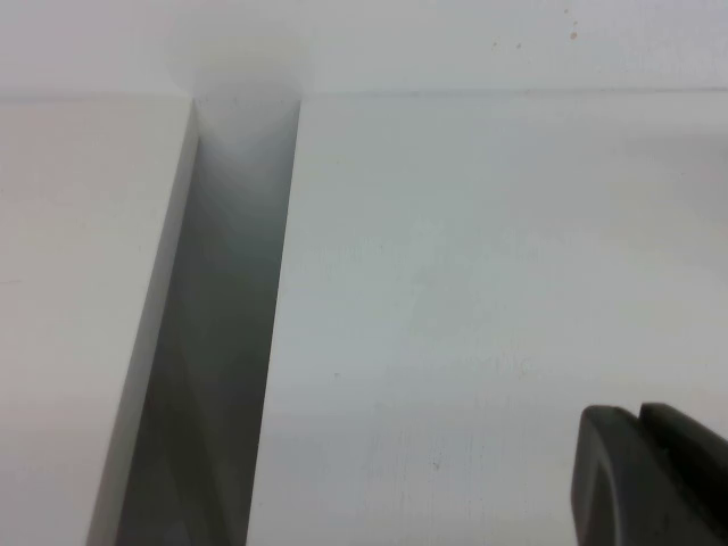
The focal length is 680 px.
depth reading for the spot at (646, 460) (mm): 91
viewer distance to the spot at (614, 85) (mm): 565
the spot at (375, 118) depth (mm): 548
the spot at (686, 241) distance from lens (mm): 429
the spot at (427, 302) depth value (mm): 392
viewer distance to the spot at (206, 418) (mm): 842
